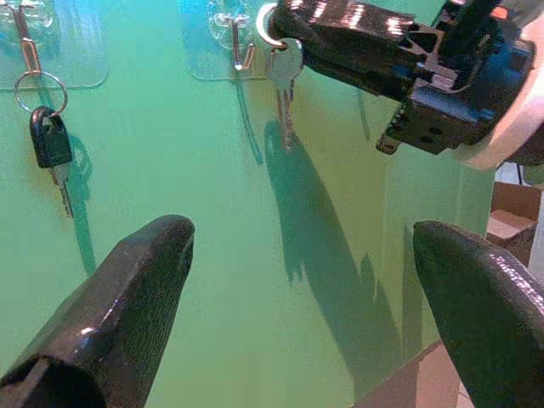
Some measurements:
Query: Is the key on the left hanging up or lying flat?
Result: It is hanging from a hook by a metal ring.
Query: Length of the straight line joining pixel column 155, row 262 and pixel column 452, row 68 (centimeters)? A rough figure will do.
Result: About 13 cm apart.
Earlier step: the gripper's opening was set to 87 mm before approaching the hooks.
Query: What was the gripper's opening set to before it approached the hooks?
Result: 87 mm
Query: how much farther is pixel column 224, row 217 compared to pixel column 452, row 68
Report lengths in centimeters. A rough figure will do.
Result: Something like 5 cm.
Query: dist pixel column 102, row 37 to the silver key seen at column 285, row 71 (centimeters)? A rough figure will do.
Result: About 8 cm.
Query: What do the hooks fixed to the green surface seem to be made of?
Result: Metal
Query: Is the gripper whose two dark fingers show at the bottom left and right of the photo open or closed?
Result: Open
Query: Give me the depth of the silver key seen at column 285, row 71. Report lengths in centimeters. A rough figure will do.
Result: The silver key seen at column 285, row 71 sits about 16 cm away.
